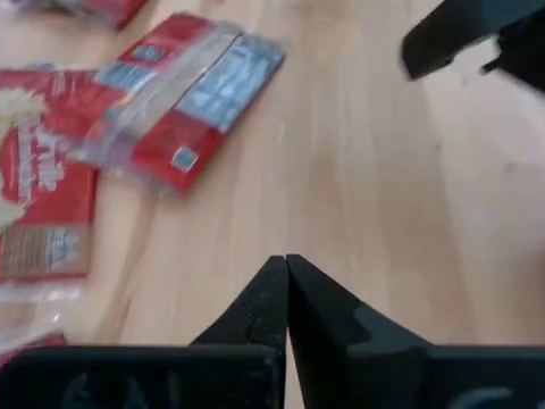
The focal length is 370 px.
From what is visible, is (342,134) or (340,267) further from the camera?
(342,134)

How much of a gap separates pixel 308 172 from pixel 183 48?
13.4 centimetres

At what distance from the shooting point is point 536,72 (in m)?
0.181

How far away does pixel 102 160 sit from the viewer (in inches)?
8.24

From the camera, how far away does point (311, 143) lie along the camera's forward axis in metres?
0.253

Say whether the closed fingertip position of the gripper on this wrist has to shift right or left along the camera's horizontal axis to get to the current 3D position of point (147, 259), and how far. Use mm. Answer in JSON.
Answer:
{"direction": "left", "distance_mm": 71}

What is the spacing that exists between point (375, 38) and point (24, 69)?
279mm

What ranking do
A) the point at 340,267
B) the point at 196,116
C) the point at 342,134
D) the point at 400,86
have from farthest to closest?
the point at 400,86 > the point at 342,134 > the point at 196,116 > the point at 340,267

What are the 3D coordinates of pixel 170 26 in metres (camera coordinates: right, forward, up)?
(-0.081, 0.286, 0.141)

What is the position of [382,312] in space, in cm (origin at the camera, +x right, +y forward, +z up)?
(5.7, 19.8, -5.7)

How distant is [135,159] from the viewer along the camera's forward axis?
0.208m

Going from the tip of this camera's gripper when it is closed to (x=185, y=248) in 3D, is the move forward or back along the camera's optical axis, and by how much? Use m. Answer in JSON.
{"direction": "forward", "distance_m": 0.093}

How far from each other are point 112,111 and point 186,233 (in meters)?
0.091

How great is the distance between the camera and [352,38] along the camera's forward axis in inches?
12.63

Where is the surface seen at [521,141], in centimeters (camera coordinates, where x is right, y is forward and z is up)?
(18.0, 27.8, 4.6)

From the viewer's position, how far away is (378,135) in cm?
26.4

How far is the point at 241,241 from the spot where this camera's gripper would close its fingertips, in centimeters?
10.2

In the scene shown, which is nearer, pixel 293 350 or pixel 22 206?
pixel 293 350

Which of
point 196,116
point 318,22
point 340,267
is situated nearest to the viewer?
point 340,267

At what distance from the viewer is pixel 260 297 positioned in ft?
0.248

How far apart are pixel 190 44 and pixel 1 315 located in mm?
215

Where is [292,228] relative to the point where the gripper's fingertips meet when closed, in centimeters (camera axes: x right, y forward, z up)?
(0.9, 10.8, 0.5)

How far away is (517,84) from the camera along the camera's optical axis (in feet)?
1.021

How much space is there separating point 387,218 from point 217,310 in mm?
116

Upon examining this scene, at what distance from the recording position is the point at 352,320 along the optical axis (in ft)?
0.217

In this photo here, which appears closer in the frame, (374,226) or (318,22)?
(374,226)
